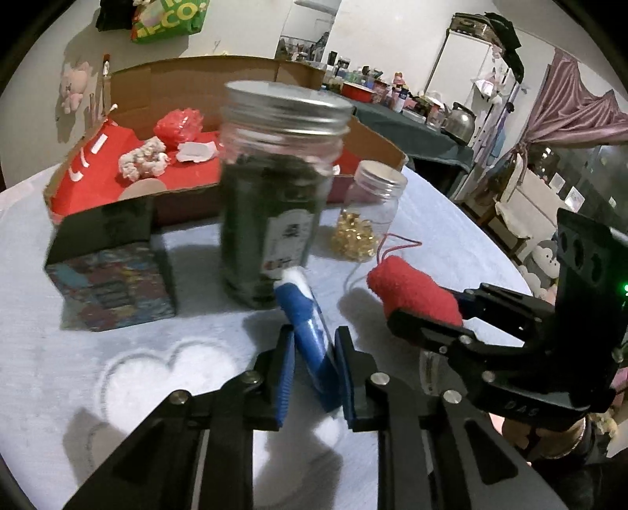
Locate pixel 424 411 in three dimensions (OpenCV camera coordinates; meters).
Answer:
(0.036, 0.046, 0.064)

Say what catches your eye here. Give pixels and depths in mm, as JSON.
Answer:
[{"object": "blue packet", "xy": [309, 330], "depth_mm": 113}, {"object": "green jar", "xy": [275, 196], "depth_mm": 95}]

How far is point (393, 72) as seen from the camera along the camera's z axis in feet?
4.08

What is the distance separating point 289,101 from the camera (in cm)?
6.5

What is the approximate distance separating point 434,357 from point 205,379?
136 millimetres

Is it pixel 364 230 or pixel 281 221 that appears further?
pixel 364 230

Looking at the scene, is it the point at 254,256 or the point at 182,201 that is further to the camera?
the point at 182,201

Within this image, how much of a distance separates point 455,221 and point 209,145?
383 mm

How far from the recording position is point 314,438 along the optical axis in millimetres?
107

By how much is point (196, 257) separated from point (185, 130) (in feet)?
0.73

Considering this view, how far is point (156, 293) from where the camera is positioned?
111mm

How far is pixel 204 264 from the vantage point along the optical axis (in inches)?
6.43

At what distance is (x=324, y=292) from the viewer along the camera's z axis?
0.18m

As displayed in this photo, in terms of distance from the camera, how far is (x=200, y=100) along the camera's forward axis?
0.28 metres

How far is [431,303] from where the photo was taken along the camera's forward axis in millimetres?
134

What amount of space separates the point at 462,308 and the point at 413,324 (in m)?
0.05

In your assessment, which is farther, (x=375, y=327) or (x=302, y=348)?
(x=375, y=327)

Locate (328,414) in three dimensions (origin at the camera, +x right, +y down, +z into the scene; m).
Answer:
(0.008, 0.080, 0.118)
